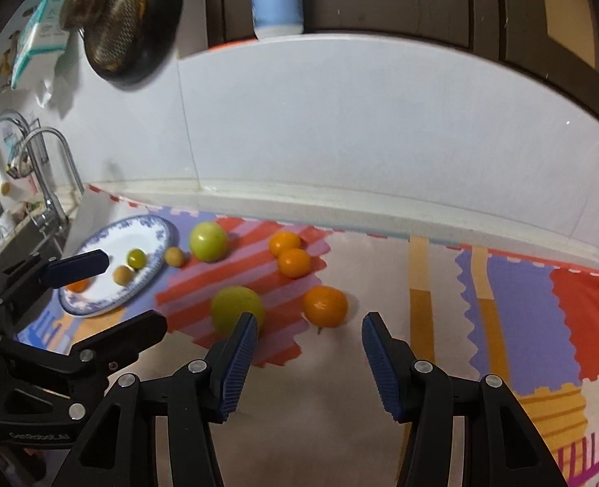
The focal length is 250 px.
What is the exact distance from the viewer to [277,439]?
14.6 centimetres

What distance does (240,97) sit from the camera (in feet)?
0.86

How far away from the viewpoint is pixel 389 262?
0.919ft

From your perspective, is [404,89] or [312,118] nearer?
[404,89]

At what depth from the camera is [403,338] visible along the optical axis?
0.684 ft

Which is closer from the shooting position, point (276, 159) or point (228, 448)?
point (228, 448)

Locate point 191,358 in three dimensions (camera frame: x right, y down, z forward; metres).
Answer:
(-0.101, 0.106, 0.202)

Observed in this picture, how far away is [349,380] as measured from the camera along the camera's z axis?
0.18m

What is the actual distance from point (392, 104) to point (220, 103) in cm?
20.4

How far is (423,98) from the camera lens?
20.6 cm

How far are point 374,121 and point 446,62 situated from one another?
107 millimetres

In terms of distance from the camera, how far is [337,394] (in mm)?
174

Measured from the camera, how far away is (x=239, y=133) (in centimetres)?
29.3

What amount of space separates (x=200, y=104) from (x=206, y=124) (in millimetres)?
31

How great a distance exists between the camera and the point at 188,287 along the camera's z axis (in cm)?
27.1

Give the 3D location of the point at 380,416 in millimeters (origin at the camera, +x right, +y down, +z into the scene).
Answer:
(62, 134, 155)

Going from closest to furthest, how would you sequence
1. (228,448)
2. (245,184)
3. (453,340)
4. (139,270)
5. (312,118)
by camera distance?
1. (228,448)
2. (453,340)
3. (312,118)
4. (139,270)
5. (245,184)

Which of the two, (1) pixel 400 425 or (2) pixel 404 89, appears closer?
(1) pixel 400 425

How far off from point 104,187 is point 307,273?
505 mm

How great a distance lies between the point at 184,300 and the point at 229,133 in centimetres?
21.2

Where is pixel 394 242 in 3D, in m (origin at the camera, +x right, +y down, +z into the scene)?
(0.117, -0.002, 0.297)

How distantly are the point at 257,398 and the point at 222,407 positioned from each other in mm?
133

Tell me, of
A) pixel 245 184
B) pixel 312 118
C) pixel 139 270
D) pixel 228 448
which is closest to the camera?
pixel 228 448
